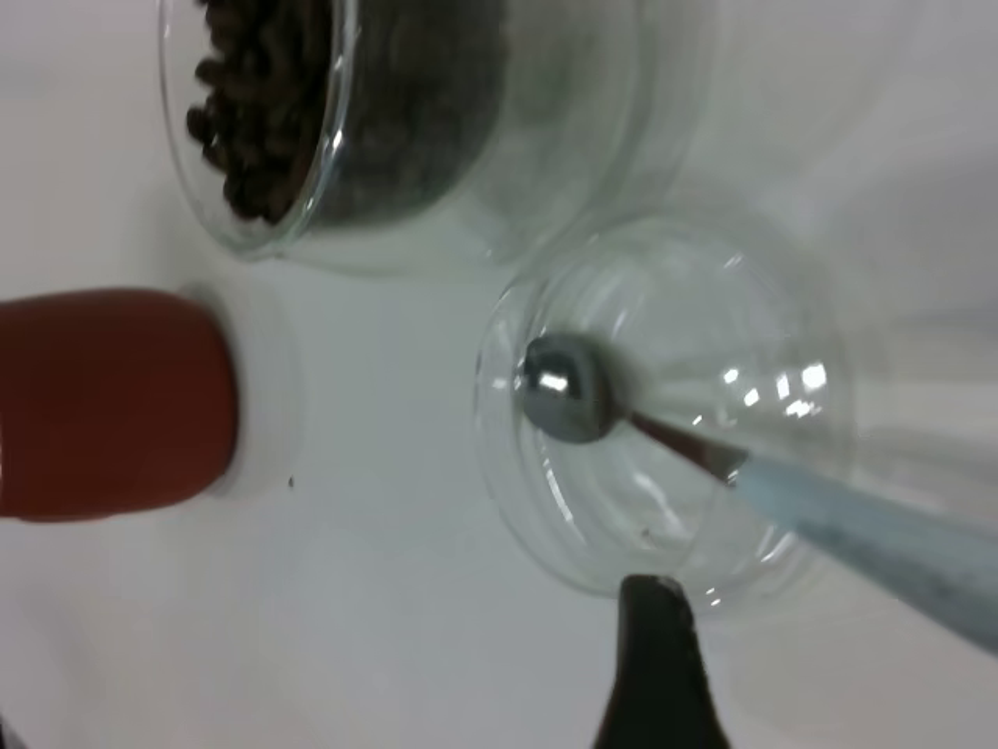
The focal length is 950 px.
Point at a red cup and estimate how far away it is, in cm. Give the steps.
Position in the image: (119, 398)
Edge pixels: (119, 291), (119, 512)
Apparent size = 512 − 291 = 221 px
Actual size ≈ 8.7 cm
Distance from the camera = focal length × actual size / apparent size = 950 × 8.7 / 221 = 37.4 cm
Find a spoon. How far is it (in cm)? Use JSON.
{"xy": [937, 562], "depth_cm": 16.4}
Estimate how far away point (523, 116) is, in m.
0.228
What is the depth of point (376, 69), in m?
0.162
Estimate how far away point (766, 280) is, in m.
0.186
